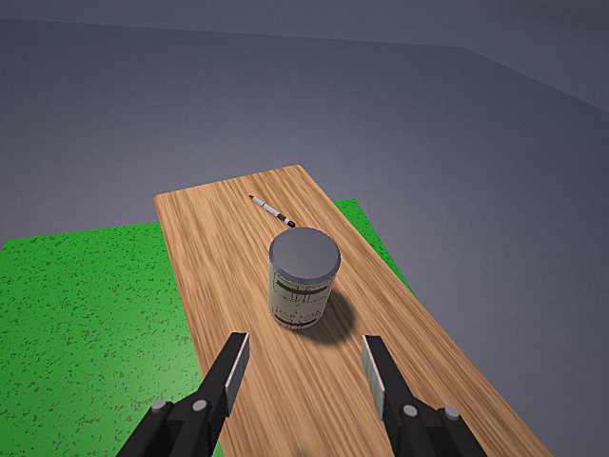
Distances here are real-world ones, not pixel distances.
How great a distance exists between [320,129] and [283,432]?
208.4cm

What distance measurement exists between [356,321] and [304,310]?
9.2 cm

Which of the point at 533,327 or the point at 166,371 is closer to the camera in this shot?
the point at 166,371

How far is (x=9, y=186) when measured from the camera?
1329 millimetres

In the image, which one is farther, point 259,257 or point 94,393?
point 259,257

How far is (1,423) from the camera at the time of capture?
0.787 feet

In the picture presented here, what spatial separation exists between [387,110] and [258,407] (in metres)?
2.71

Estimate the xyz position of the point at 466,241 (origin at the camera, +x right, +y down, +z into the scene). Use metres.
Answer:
(0.864, 0.068, 1.428)

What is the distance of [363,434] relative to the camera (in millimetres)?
264

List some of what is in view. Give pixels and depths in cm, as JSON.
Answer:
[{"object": "pencil", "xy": [272, 211], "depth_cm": 45.2}, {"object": "can", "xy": [301, 275], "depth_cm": 25.1}]

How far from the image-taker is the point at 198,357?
294 millimetres

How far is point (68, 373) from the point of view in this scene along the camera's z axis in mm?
271

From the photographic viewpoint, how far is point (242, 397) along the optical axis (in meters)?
0.27

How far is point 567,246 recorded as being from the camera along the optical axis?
1494 millimetres

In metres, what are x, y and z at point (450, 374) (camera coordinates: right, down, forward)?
(0.170, 0.170, 0.312)

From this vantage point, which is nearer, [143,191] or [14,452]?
[14,452]

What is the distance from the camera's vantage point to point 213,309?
332 millimetres

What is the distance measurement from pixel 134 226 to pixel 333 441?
384 mm
